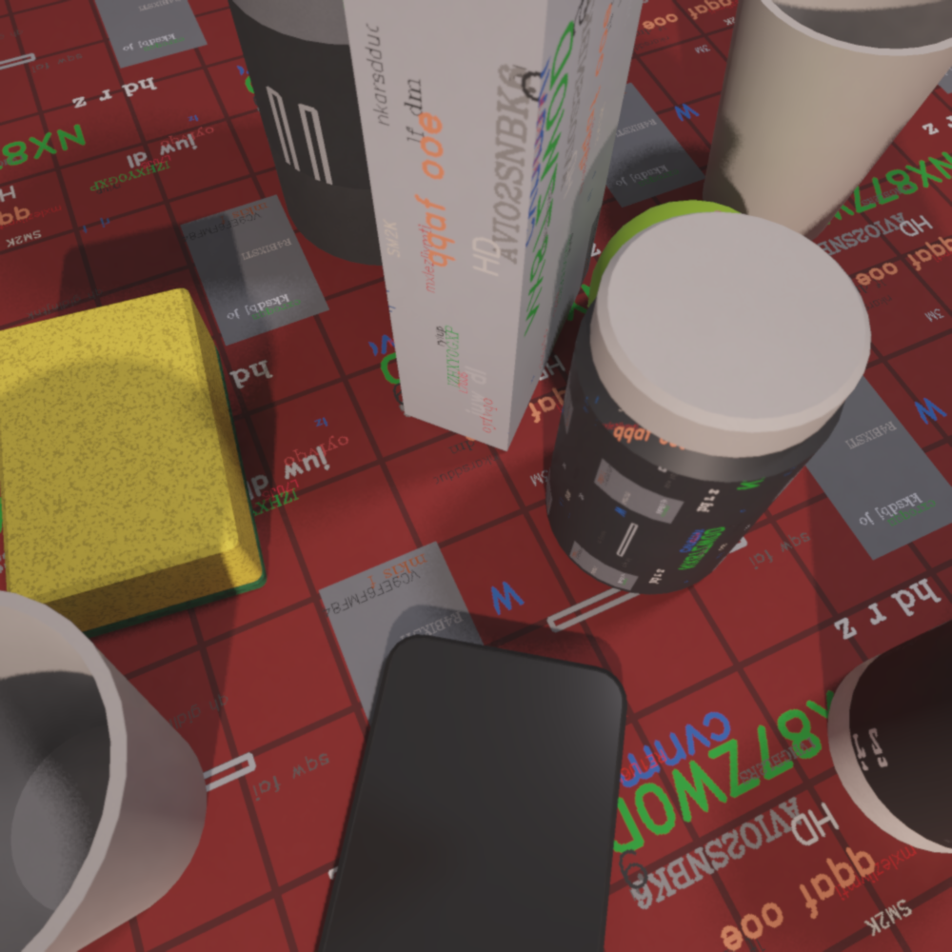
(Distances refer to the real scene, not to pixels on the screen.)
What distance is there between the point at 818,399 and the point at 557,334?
0.14 meters

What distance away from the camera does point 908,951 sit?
0.691 feet

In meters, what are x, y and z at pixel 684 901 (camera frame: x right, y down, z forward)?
(0.058, 0.118, 0.216)

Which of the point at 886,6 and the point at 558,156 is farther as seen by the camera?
the point at 886,6

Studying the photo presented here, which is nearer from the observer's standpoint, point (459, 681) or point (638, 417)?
point (638, 417)

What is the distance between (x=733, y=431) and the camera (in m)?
0.16

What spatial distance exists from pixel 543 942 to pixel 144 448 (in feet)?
0.58

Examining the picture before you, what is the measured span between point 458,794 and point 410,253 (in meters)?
0.15

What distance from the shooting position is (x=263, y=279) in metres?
0.31

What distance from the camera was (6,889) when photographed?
0.675 feet

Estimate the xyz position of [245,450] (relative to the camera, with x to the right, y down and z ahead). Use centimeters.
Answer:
(-8.2, -0.9, 27.6)

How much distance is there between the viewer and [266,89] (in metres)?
0.26

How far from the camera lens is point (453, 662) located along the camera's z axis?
0.24m

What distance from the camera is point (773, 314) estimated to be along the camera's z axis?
0.17m

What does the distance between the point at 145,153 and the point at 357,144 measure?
0.444ft

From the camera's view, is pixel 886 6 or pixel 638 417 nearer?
pixel 638 417

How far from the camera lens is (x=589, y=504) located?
0.21 m
